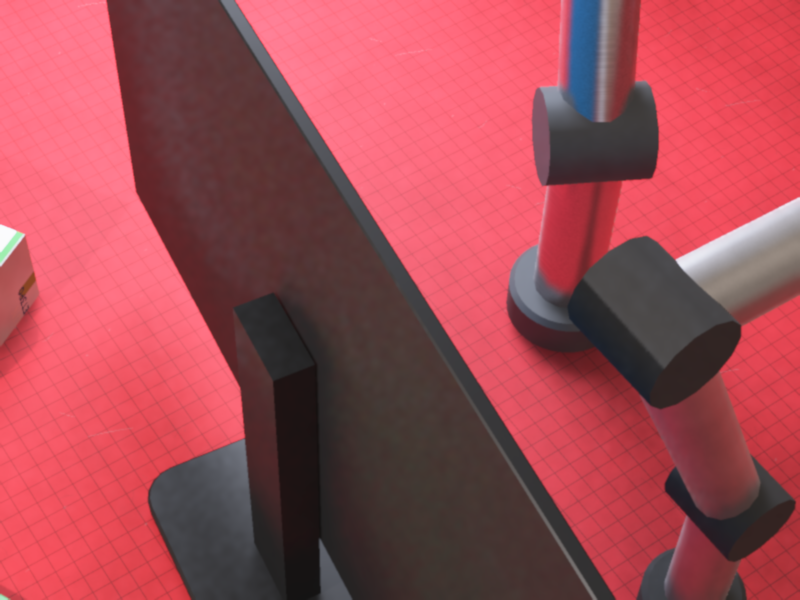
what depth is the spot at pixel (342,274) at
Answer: 78 cm
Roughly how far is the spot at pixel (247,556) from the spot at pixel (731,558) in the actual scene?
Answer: 34 cm
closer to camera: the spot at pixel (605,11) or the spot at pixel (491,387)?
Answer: The spot at pixel (605,11)
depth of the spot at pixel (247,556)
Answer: 112 cm
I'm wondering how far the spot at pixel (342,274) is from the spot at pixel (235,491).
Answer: 41 cm
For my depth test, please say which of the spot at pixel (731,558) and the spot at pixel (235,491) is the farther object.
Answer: The spot at pixel (235,491)
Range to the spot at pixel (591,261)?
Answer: 119 cm
